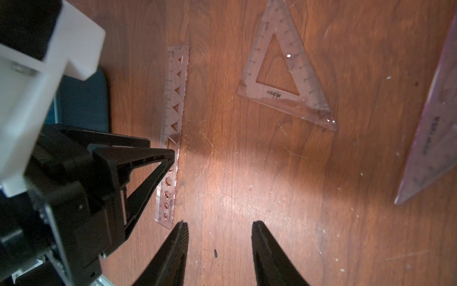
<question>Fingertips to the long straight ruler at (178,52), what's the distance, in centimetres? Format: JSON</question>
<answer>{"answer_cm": 17.1}</answer>
